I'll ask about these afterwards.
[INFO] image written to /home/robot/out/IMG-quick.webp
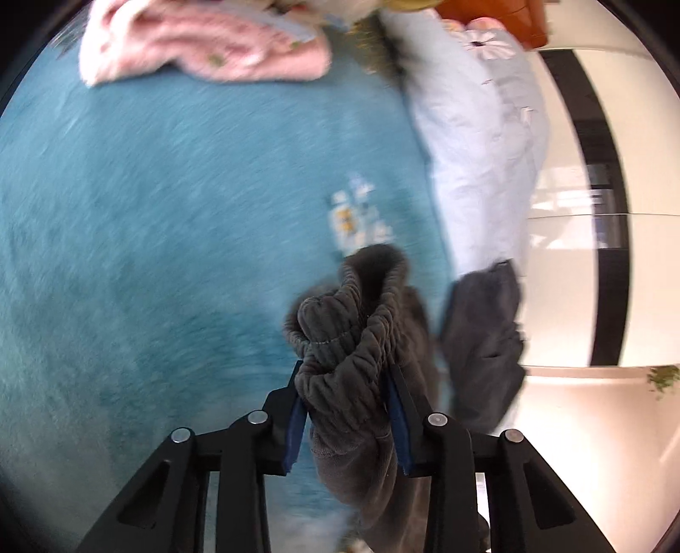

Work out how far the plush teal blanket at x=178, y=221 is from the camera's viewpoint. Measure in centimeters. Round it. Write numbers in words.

Thirteen centimetres

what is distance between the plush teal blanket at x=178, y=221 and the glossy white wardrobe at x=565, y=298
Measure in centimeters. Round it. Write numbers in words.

One hundred eighty-six centimetres

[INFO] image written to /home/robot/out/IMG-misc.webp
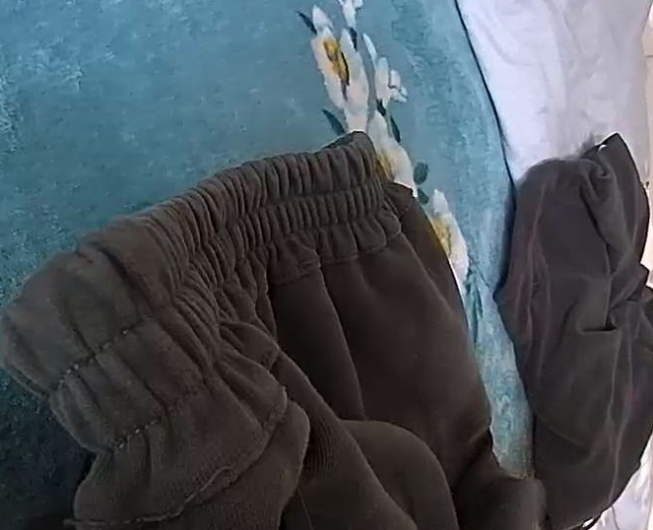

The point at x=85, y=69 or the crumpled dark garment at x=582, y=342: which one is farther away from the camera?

The crumpled dark garment at x=582, y=342

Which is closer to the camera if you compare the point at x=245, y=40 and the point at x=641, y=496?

The point at x=245, y=40

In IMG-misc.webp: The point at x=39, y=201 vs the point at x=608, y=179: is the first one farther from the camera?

No

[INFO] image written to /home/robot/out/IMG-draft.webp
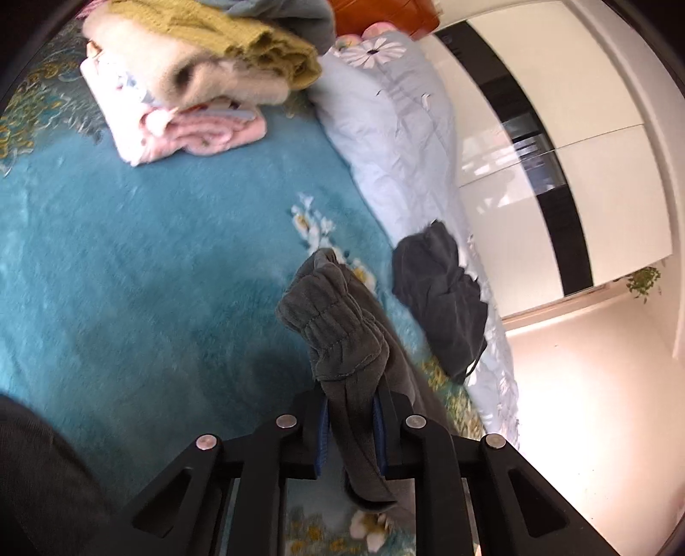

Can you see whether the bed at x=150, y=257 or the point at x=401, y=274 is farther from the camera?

The point at x=401, y=274

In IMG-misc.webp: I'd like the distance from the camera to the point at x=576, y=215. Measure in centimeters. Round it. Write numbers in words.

Fifty-one centimetres

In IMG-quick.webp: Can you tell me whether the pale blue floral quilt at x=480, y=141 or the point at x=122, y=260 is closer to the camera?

The point at x=122, y=260

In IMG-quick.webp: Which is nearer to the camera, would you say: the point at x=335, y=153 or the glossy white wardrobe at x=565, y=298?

The point at x=335, y=153

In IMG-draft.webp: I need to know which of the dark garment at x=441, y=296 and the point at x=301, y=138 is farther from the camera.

The dark garment at x=441, y=296

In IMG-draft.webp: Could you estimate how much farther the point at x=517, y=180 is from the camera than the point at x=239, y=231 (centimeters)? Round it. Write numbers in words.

One hundred three centimetres

